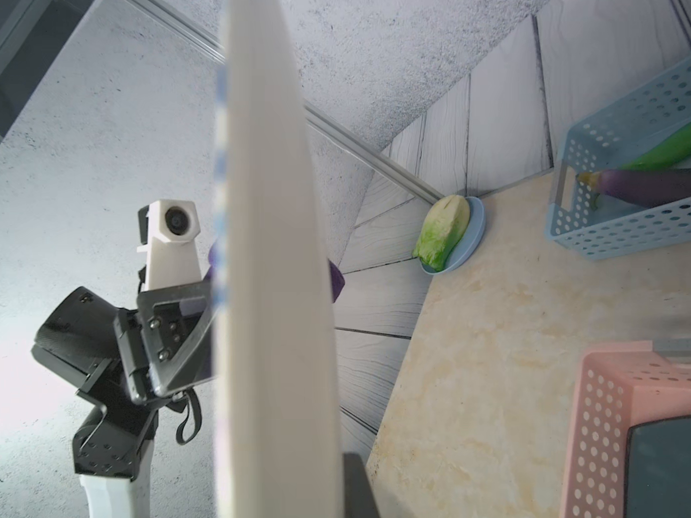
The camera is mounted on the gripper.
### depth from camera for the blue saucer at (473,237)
Looks like 30.0 inches.

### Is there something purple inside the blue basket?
Yes, there is.

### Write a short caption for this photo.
A robot arm beside a table with vegetables and plastic baskets.

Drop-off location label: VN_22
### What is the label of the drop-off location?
The drop-off location is labelled VN_22.

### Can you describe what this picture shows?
A tilted view of a tabletop with a leafy vegetable on a small blue plate, a blue basket and a pink basket, with a robot arm on the left and a blurry pale object close to the camera.

